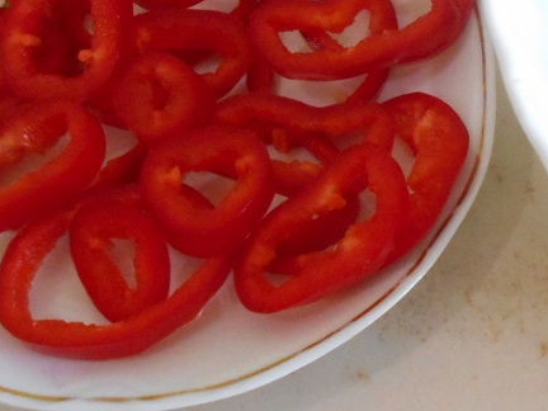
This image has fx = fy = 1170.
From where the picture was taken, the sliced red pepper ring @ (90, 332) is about 30.1cm away.
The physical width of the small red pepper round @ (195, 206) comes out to 3.4cm.
